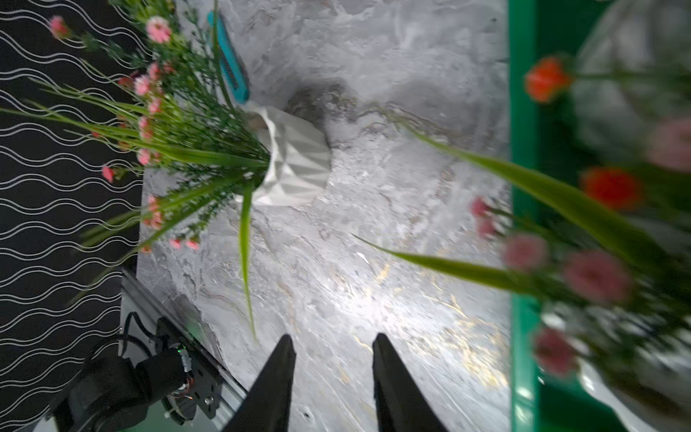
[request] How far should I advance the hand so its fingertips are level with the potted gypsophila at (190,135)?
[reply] 0.119 metres
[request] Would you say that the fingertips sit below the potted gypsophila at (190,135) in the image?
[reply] yes
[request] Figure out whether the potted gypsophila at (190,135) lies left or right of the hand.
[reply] left
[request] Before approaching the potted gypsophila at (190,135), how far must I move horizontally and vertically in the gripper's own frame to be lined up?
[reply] 0.108 metres left and 0.056 metres up
